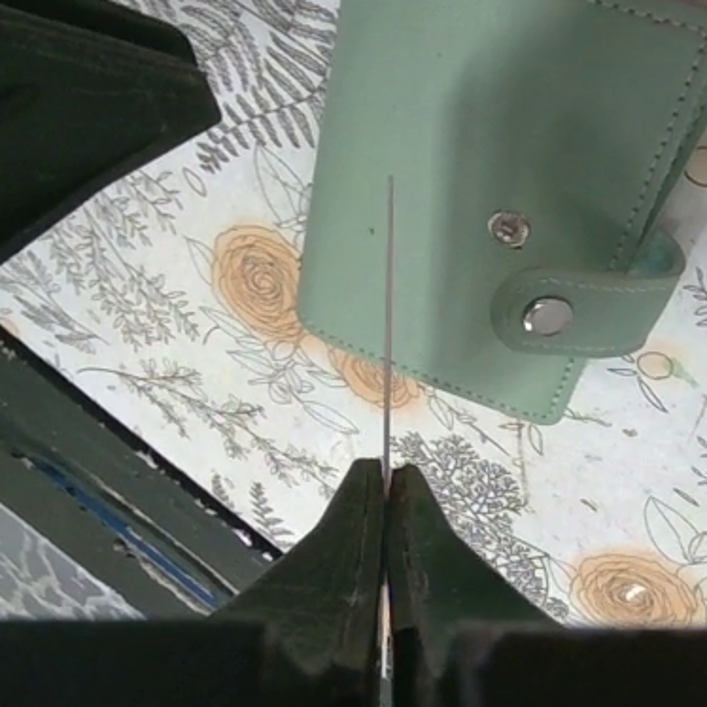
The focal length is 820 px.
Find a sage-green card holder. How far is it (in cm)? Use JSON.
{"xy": [528, 80], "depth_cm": 15.6}
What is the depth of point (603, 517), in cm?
23.7
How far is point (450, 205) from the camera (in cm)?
18.0
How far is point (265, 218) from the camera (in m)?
0.228
